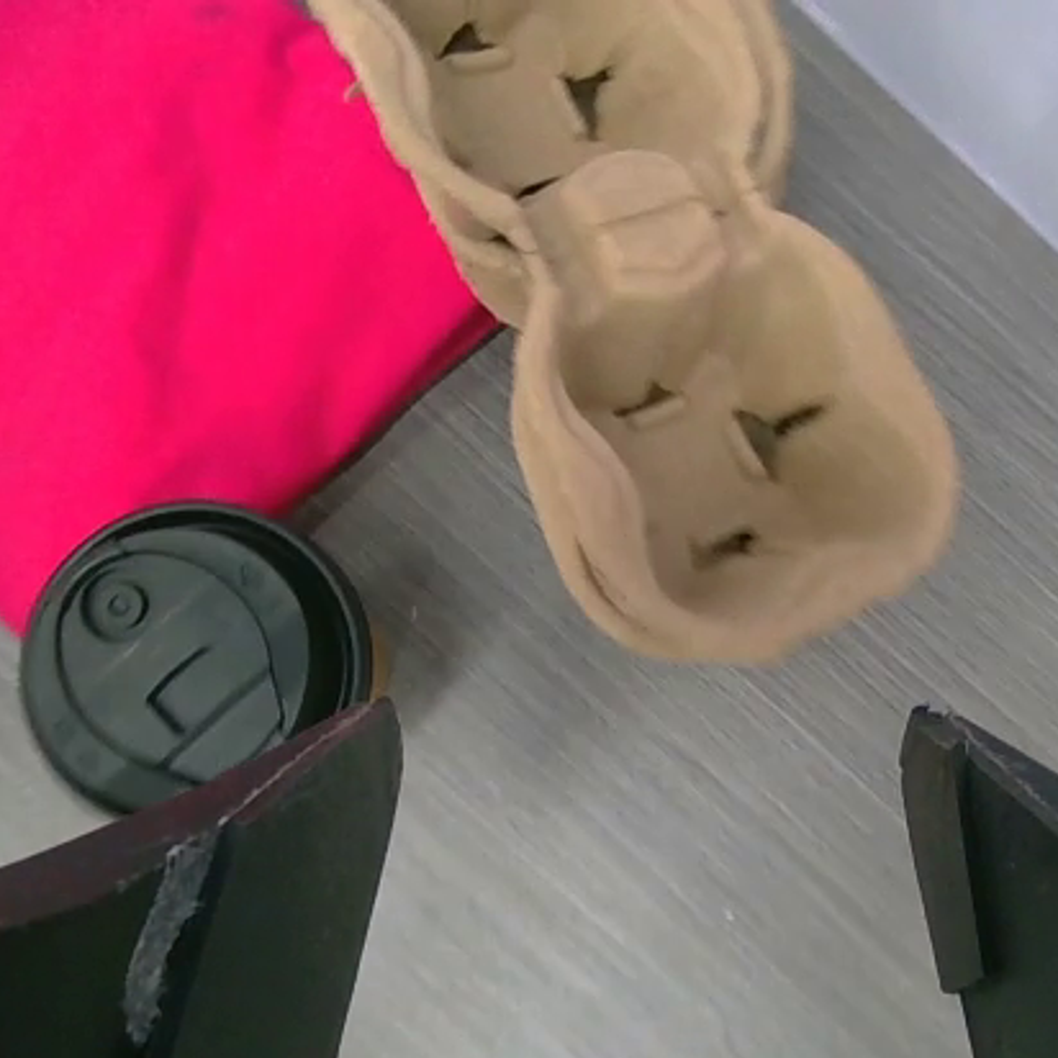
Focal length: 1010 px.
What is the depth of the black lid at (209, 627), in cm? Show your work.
True span ≈ 8.1 cm
Endpoints: (30, 719), (332, 565)
Span in pixels = sqrt((332 - 30)^2 + (719 - 565)^2) = 339 px
Distance from the camera = focal length * true span / span in pixels = 1010 * 8.1 / 339 = 24.1 cm
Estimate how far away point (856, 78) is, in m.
0.378
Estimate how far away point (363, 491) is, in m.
0.357
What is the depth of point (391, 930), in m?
0.349
